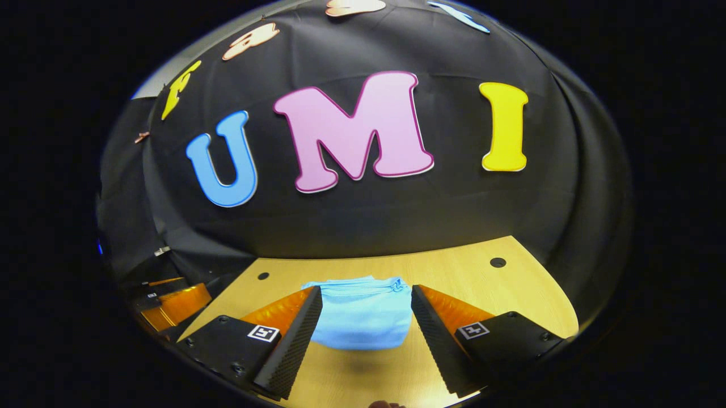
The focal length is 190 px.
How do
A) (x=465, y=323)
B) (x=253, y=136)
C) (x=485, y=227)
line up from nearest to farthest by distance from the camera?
1. (x=465, y=323)
2. (x=253, y=136)
3. (x=485, y=227)

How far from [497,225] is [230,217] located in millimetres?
927

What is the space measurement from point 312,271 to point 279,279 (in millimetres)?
133

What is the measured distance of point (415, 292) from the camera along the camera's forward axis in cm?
12.8

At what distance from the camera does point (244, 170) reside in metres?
0.424

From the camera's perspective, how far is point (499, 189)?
435 mm

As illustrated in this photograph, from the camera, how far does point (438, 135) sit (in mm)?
385

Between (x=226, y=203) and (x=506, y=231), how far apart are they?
0.965m

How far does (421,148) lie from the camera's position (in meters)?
0.406

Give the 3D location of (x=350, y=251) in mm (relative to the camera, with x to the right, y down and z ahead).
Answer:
(-44, 163, 596)

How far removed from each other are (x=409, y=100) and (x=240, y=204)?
0.591 meters

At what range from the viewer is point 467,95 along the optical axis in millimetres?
318

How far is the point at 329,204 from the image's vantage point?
497 millimetres

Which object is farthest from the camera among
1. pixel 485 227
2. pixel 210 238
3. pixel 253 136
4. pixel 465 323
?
pixel 210 238

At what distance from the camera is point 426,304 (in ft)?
0.342

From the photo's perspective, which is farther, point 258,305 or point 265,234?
point 265,234

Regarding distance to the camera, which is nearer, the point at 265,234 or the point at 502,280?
the point at 502,280

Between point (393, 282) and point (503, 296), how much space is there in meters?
0.312

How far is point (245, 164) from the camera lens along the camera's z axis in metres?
0.416

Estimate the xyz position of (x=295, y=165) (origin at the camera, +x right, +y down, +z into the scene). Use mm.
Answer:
(-175, -128, 436)

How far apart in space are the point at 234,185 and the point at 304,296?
0.493m

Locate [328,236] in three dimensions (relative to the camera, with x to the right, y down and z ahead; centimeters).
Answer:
(-10.9, 9.8, 56.0)

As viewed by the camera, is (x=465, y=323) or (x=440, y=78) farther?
(x=440, y=78)
